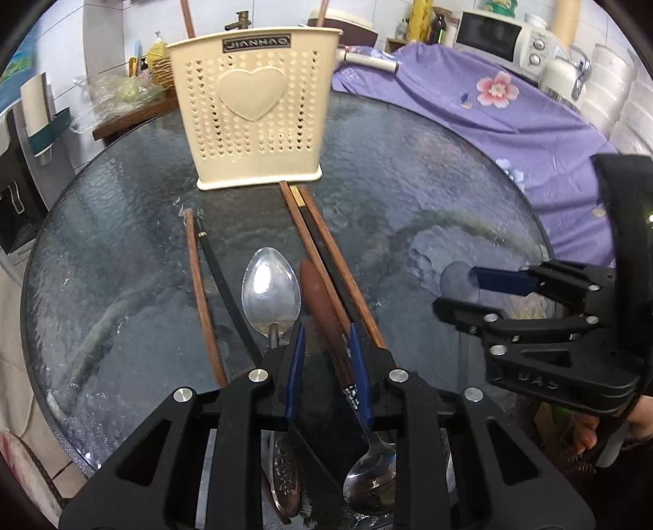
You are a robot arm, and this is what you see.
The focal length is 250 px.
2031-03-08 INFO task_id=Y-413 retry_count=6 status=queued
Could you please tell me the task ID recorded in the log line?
The task ID is Y-413.

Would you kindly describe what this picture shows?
Robot grippers reach over a round glass table holding spoons, chopsticks and a cream perforated basket, with a kitchen area in the background.

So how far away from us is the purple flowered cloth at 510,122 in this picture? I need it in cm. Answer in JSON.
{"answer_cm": 52.1}

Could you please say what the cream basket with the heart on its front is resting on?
The cream basket is on the round glass table.

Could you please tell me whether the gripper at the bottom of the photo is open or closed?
The gripper at the bottom is open, with its two jaws apart.

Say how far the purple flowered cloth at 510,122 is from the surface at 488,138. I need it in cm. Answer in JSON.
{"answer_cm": 10.5}

